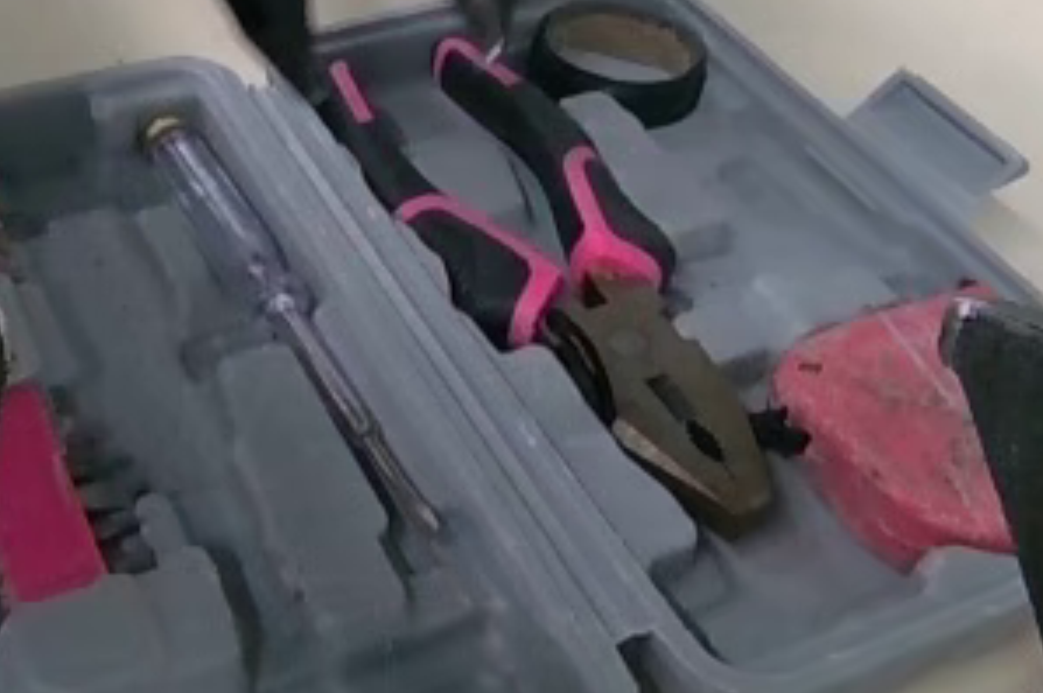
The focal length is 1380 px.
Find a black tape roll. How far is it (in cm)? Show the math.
Pixel: (621, 36)
Edge pixels: (535, 33), (702, 85)
Span in the image = sqrt((702 - 535)^2 + (85 - 33)^2) = 175 px
True span: about 4.4 cm
Depth = focal length * true span / span in the image = 1380 * 4.4 / 175 = 34.7 cm
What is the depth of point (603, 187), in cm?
30.2
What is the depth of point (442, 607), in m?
0.23
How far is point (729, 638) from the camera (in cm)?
23.5
